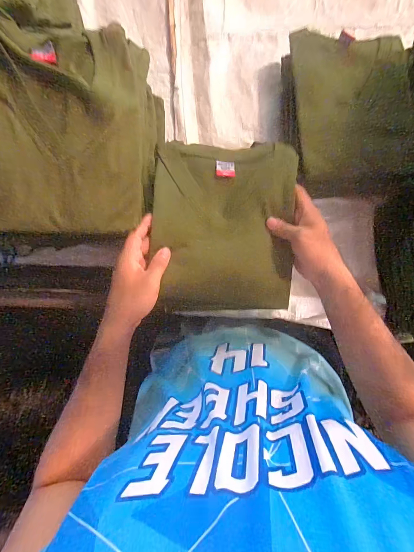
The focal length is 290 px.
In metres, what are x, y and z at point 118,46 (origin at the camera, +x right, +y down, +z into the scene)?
(-0.122, -0.317, 0.407)

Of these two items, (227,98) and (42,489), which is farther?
(227,98)

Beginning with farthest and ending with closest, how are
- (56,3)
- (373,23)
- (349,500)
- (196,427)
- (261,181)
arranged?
(373,23)
(56,3)
(261,181)
(196,427)
(349,500)

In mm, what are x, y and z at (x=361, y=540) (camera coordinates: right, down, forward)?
(95, 163, 178)

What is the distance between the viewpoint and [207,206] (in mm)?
468

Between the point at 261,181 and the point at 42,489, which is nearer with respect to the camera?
the point at 42,489

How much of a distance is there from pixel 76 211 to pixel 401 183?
1.854 ft

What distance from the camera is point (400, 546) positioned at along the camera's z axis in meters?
0.173

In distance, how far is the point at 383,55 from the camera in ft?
1.778

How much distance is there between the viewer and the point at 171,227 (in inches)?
17.84

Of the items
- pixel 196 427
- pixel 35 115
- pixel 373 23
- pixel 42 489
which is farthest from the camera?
pixel 373 23

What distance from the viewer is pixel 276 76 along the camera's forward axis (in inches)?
23.83

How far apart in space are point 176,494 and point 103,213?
33.9 cm

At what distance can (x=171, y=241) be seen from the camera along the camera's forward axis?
17.72 inches

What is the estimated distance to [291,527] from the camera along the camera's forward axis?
0.190m

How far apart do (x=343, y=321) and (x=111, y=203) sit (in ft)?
1.229

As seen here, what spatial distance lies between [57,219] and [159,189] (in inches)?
6.04

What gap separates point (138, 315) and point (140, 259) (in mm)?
78

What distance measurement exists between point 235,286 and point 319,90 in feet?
1.301

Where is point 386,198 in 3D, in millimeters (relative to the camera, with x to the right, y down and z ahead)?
(356, -152, 565)

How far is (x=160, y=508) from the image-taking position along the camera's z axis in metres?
0.221

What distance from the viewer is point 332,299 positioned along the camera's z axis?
1.397ft

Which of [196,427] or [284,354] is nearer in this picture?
[196,427]
